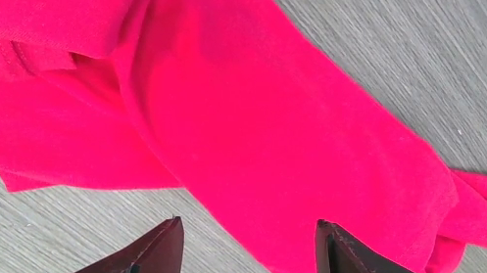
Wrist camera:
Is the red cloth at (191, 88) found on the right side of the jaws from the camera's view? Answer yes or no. No
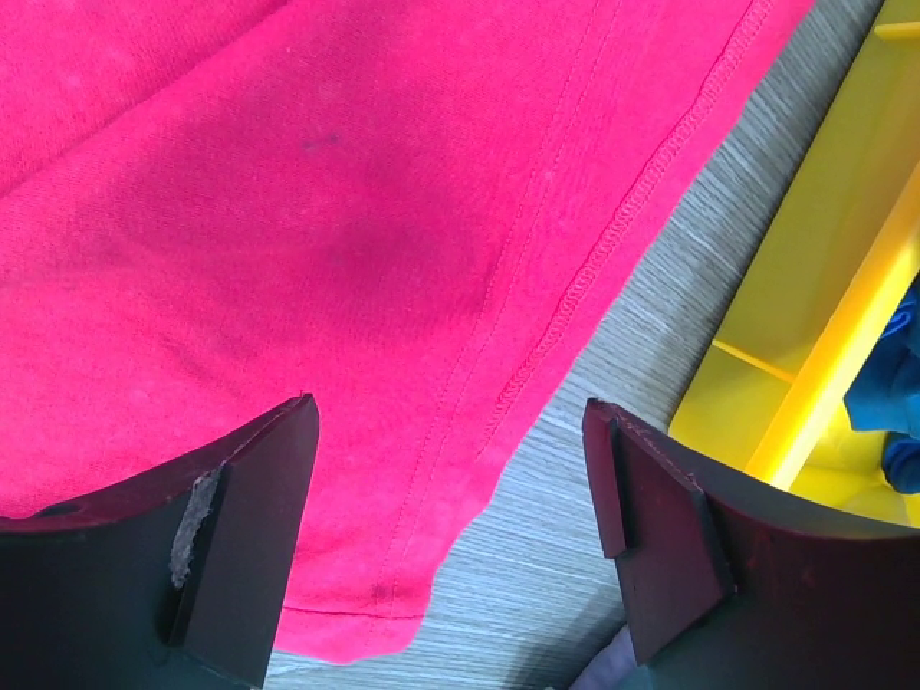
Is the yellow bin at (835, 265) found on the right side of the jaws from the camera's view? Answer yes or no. Yes
